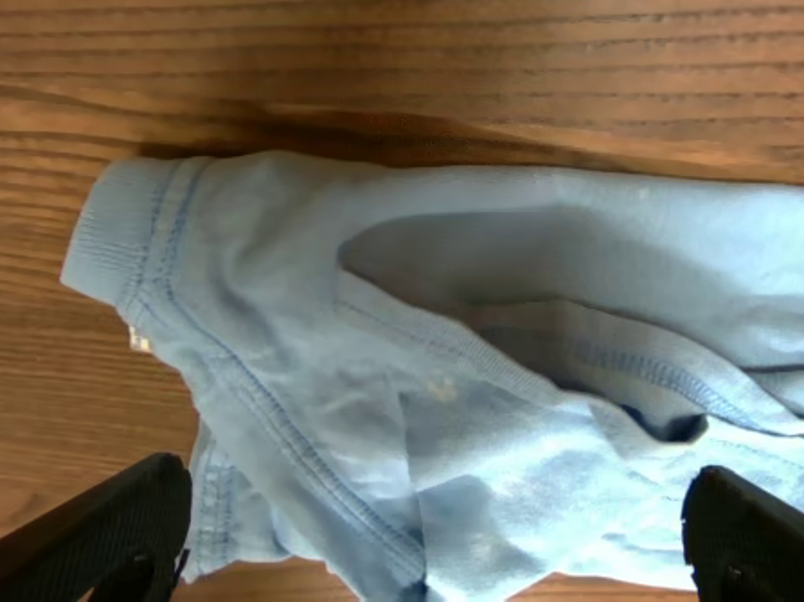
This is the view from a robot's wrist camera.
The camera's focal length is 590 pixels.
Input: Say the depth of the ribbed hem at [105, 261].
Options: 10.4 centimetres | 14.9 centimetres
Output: 14.9 centimetres
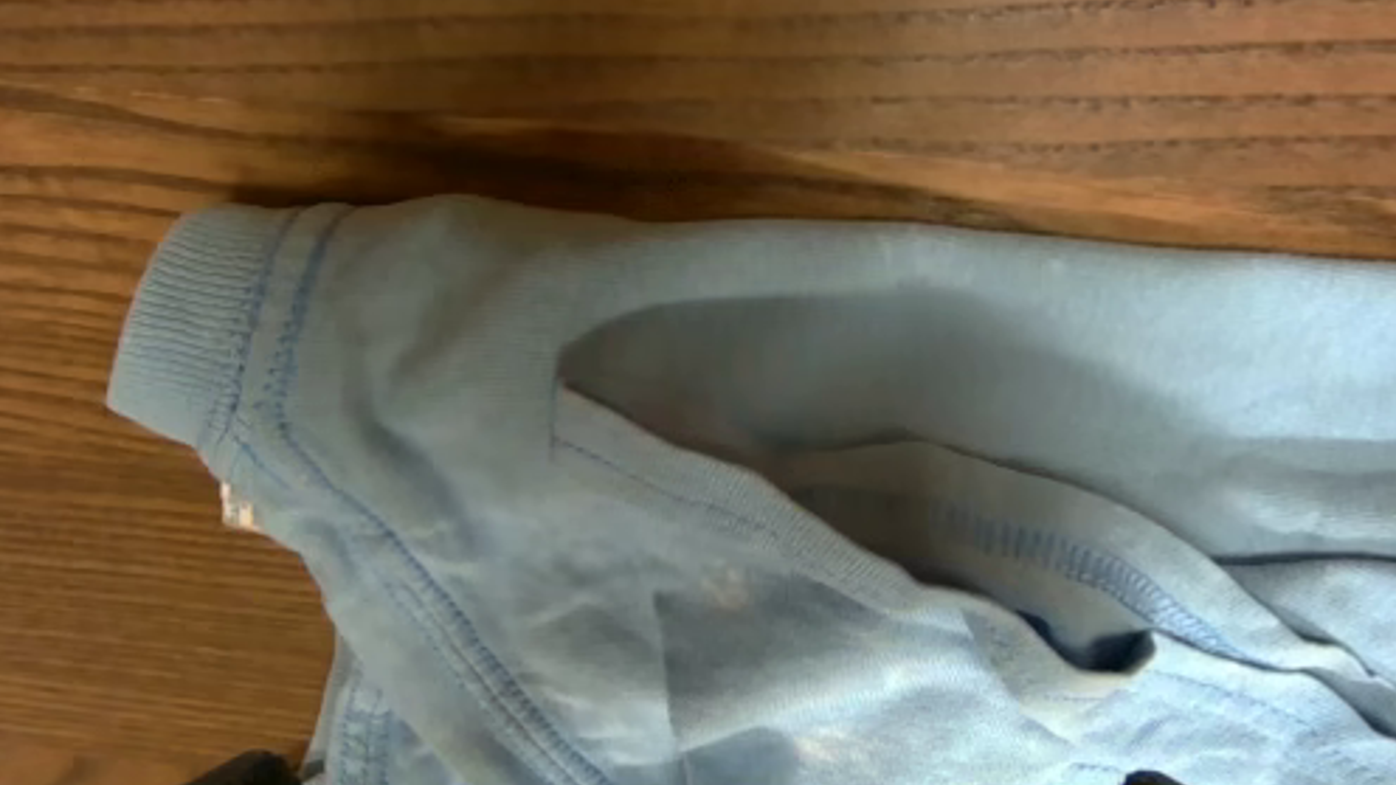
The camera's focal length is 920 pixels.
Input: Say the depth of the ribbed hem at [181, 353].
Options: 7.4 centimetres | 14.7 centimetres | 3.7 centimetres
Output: 14.7 centimetres
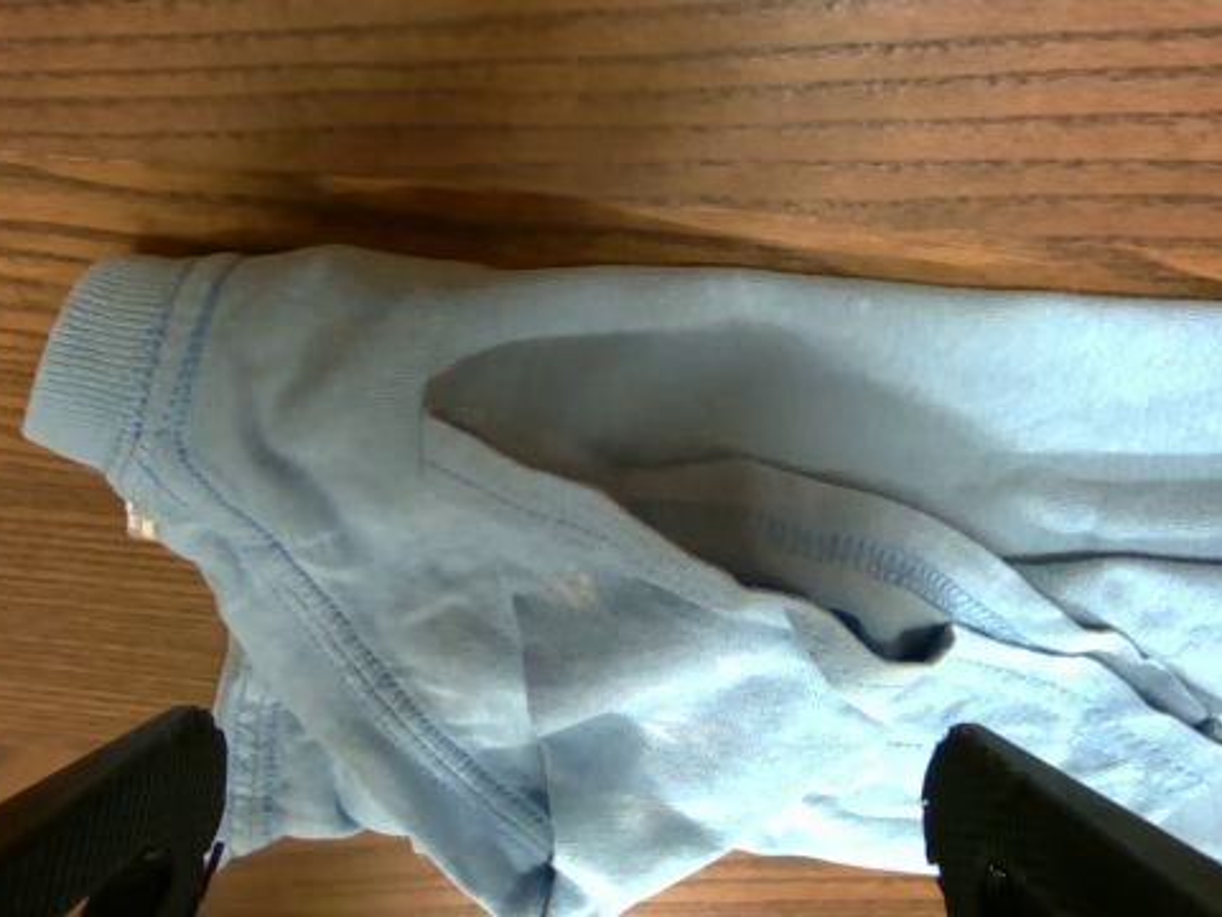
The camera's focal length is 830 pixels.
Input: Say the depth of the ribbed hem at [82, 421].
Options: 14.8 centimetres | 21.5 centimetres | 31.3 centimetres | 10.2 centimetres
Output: 14.8 centimetres
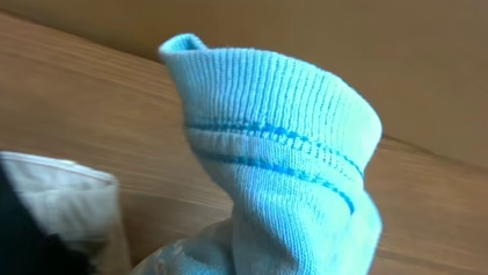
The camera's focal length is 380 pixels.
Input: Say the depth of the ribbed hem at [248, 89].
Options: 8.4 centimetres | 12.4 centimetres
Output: 8.4 centimetres
